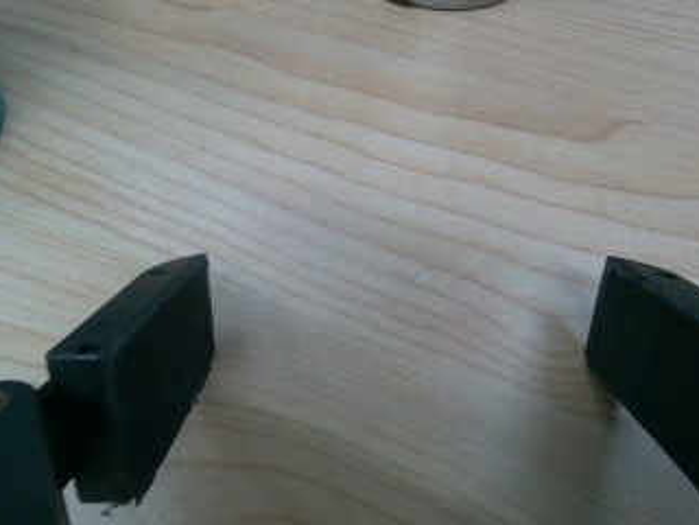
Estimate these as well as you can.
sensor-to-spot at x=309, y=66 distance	5.6 inches
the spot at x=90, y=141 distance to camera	5.2 inches
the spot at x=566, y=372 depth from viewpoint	4.0 inches
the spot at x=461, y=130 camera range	5.2 inches
